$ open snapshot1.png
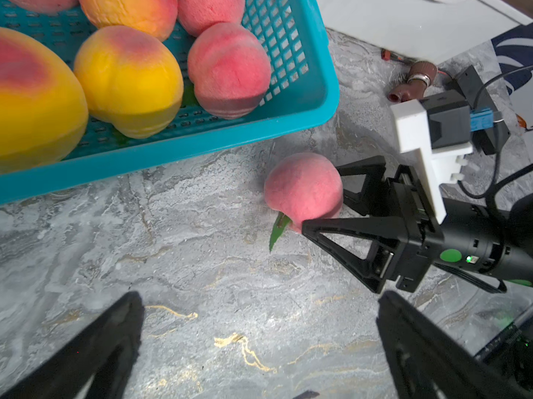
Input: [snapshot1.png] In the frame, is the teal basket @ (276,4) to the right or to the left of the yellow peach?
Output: right
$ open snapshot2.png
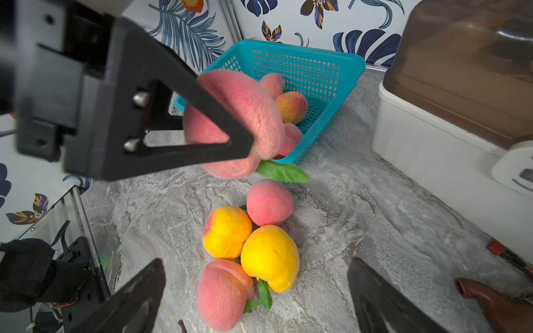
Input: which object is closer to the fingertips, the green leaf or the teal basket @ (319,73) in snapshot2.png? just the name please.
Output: the green leaf
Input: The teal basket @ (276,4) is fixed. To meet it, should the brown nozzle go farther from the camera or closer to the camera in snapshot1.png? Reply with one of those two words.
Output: closer
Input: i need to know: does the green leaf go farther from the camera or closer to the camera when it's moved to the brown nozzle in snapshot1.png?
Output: farther
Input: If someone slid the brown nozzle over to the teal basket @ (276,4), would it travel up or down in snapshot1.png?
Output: up
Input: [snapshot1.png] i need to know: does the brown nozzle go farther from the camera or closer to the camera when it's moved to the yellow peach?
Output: closer
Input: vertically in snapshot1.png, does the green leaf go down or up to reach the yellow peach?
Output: up
